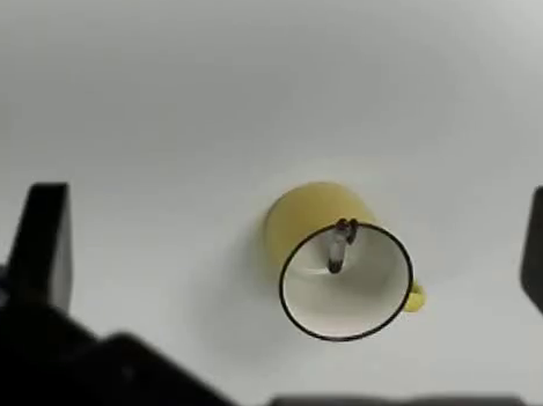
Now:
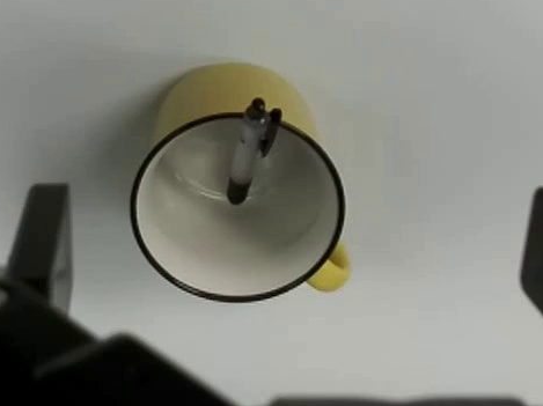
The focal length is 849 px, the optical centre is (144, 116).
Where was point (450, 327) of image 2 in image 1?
[500, 307]
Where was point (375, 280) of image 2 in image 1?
[440, 292]
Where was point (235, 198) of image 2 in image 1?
[334, 269]
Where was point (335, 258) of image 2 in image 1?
[414, 290]
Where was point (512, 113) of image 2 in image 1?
[490, 161]
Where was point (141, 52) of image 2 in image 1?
[246, 198]
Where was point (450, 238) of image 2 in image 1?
[479, 250]
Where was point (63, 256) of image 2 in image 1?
on the gripper
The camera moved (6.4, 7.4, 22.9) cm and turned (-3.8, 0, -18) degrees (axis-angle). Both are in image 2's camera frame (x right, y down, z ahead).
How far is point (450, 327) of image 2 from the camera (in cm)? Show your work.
In image 1: (500, 307)
Lens distortion: small
With the camera's turn undone = (500, 307) rotated by (3.8, 0, 18) degrees = (428, 348)
Shift in x = 428 - 450 = -22 px
Pixels from centre = 428 - 144 = 284 px
Depth = (focal length * move right - pixels from centre * move ahead) / shift = (849 * 6.4 - 284 * 22.9) / (-22) = (5433.6 - 6503.6) / (-22) = -1070 / (-22) = 48.6 cm
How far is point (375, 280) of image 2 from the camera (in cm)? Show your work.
In image 1: (440, 292)
Lens distortion: small
With the camera's turn undone = (440, 292) rotated by (3.8, 0, 18) degrees = (376, 316)
Shift in y = 316 - 280 = 36 px
Pixels from centre = 316 - 116 = 200 px
Depth = (focal length * move down - pixels from centre * move ahead) / shift = (849 * 7.4 - 200 * 22.9) / 36 = (6282.6 - 4580) / 36 = 1702.6 / 36 = 47.3 cm
